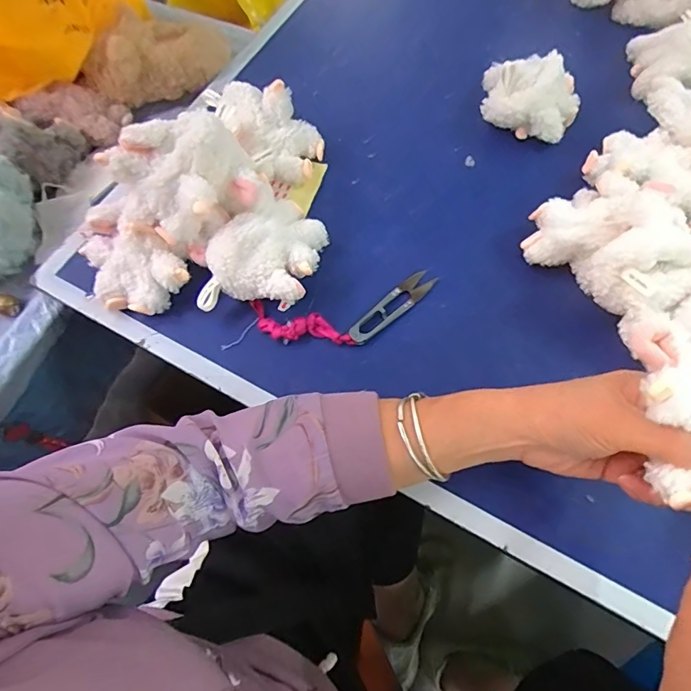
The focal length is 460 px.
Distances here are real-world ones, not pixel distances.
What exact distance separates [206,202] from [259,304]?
0.330 ft

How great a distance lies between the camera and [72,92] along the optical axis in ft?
1.774

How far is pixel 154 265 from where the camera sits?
42.2 cm

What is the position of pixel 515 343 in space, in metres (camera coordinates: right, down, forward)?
(0.158, -0.002, 0.431)

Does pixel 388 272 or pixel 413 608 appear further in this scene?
pixel 413 608

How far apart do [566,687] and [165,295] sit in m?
0.578

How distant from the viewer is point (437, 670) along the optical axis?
0.687m

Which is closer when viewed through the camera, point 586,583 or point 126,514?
point 126,514

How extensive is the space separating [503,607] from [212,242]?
76.8 centimetres

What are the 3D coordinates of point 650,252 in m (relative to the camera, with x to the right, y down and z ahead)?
(0.241, -0.074, 0.365)

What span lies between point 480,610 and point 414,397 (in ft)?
2.170

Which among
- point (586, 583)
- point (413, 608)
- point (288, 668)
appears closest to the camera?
point (586, 583)

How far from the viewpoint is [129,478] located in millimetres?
287

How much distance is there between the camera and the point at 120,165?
38.8 centimetres

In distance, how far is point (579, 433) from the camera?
0.287 metres

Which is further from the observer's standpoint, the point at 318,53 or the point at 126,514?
the point at 318,53

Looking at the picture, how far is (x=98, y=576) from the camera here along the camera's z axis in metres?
0.256

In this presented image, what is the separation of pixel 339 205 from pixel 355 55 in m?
0.236

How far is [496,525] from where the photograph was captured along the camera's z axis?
0.365m

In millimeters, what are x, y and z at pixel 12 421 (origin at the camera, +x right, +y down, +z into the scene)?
(-342, 78, 474)

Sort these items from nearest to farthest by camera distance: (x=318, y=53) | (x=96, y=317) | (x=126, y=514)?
(x=126, y=514)
(x=96, y=317)
(x=318, y=53)

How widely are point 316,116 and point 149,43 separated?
0.212 metres

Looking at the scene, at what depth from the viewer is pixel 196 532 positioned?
0.322 m
